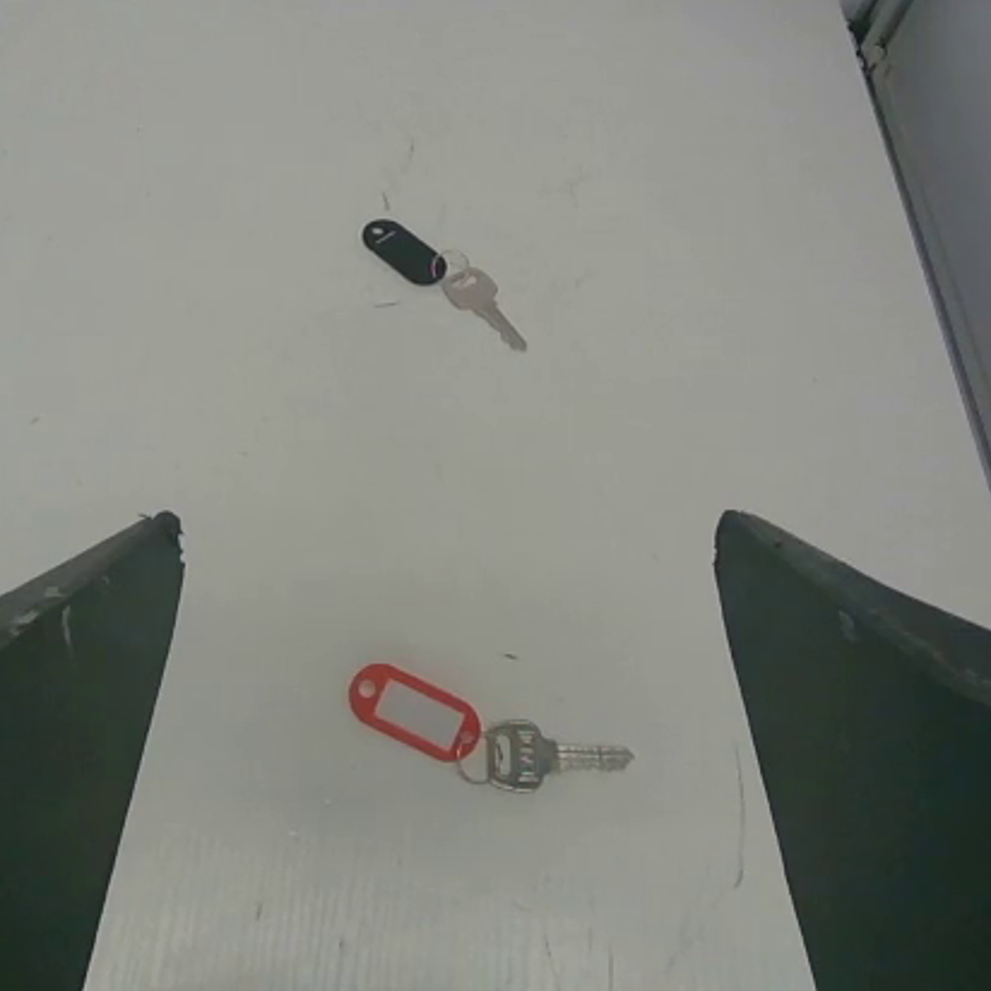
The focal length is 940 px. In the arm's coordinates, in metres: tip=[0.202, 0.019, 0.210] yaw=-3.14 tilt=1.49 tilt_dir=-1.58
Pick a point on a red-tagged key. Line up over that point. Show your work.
Red-tagged key: pixel (395, 703)
Spot straight below the gripper: (370, 816)
Offset right in the image ≈ 0.006 m
Offset up in the image ≈ 0.037 m
Image right, in the arm's axes = (cos(yaw), sin(yaw)) = (cos(-3.14), sin(-3.14)) = (-1.000, -0.002)
Image up, in the arm's axes = (-sin(yaw), cos(yaw)) = (0.002, -1.000)
Move = offset right × image right + offset up × image up = 0.006 × (-1.000, -0.002) + 0.037 × (0.002, -1.000) = (-0.006, -0.037) m
Goal = tip + move = (0.202, 0.019) + (-0.006, -0.037) = (0.196, -0.018) m
Length of the move = √((-0.006)² + (-0.037)²) = 0.037 m
Lined up already (within 0.02 m)? 0.037 ≥ 0.02, so no
